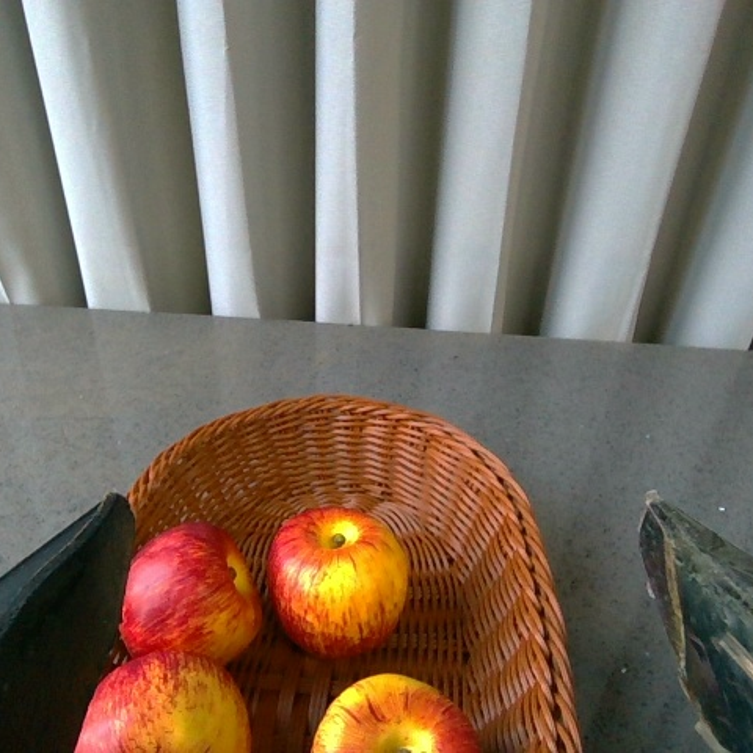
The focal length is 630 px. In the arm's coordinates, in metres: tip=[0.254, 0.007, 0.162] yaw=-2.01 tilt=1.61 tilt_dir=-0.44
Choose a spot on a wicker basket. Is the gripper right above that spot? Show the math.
Wicker basket: pixel (479, 634)
Where the gripper would land: below the image
Error right in the image ≈ 0.076 m
Error up in the image ≈ 0.145 m
Image right, in the arm's axes = (cos(yaw), sin(yaw)) = (cos(-2.01), sin(-2.01)) = (-0.425, -0.905)
Image up, in the arm's axes = (-sin(yaw), cos(yaw)) = (0.905, -0.425)
Move = error right × image right + error up × image up = 0.076 × (-0.425, -0.905) + 0.145 × (0.905, -0.425) = (0.099, -0.130) m
New position = tip + move = (0.254, 0.007) + (0.099, -0.130) = (0.353, -0.123) m
Distance to move = √(0.099² + (-0.130)²) = 0.163 m
Lined up (within 0.02 m)? 0.163 ≥ 0.02, so no
